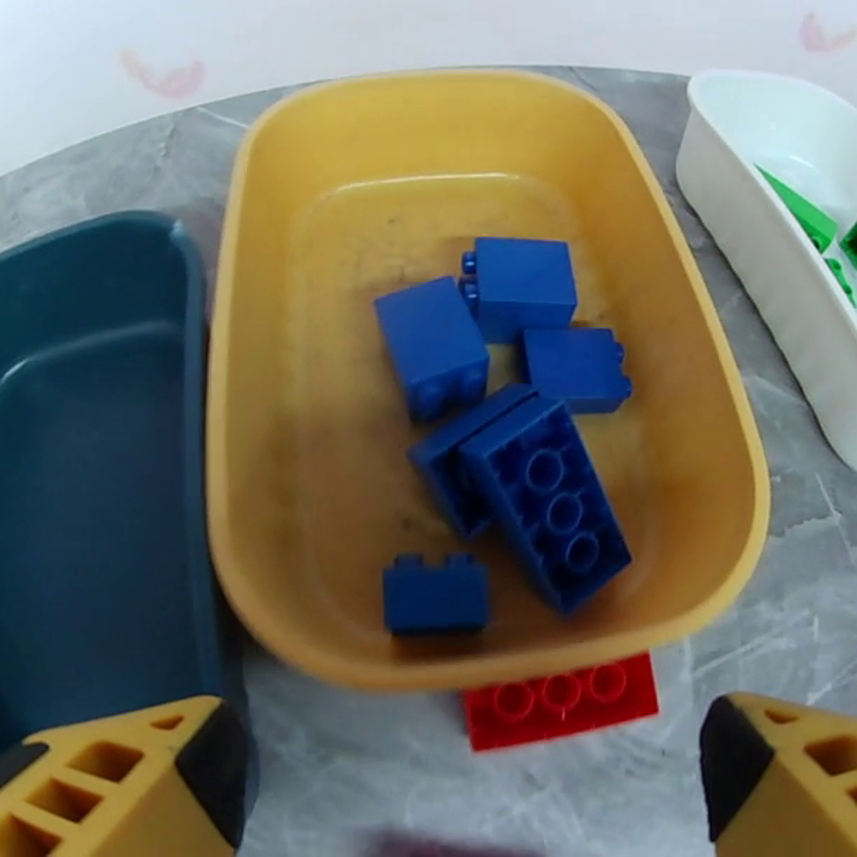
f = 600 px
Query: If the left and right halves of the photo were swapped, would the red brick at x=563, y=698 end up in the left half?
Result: yes
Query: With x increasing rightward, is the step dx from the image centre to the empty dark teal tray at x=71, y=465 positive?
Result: no
